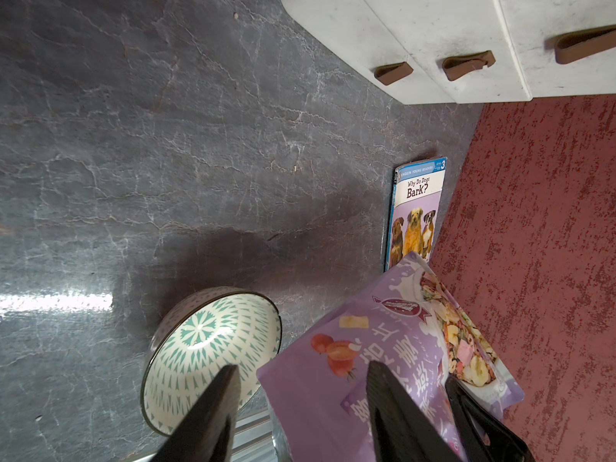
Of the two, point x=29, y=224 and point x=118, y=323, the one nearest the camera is point x=29, y=224.
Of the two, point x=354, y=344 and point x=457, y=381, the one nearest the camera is point x=354, y=344.
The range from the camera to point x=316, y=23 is 23.8 centimetres.
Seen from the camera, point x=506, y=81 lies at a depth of 26.2 centimetres.
